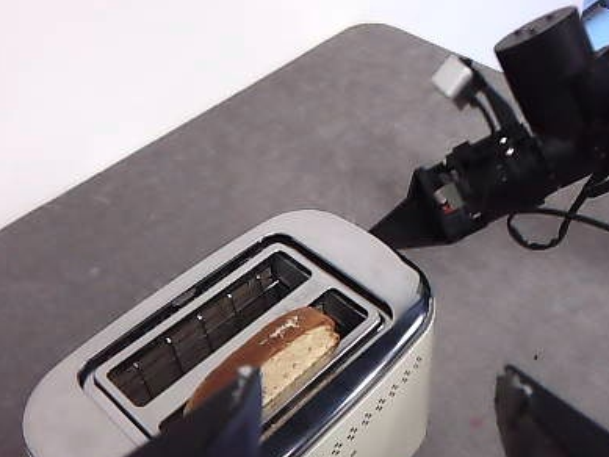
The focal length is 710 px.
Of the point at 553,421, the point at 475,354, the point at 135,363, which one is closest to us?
the point at 553,421

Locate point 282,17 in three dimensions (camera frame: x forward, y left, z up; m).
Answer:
(0.992, 0.029, 0.288)

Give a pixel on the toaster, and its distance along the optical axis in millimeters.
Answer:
(340, 420), 417 millimeters

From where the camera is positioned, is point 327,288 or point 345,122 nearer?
point 327,288

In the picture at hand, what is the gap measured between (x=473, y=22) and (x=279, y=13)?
0.538 metres

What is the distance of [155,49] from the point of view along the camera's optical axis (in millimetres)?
866

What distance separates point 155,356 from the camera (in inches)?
18.50

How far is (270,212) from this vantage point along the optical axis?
810 mm

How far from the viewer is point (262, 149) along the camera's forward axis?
0.897 m

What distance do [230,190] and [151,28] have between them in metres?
0.204

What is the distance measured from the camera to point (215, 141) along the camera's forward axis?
916mm

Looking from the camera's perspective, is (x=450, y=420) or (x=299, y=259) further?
(x=450, y=420)

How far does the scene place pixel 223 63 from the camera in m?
0.953

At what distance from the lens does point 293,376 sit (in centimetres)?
41.1

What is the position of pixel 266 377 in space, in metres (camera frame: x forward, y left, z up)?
(0.396, 0.021, -0.083)

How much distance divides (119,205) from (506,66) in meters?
0.497

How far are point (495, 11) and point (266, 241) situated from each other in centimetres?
107.8

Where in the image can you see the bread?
[268, 359]

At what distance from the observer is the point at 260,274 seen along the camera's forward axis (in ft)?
1.679
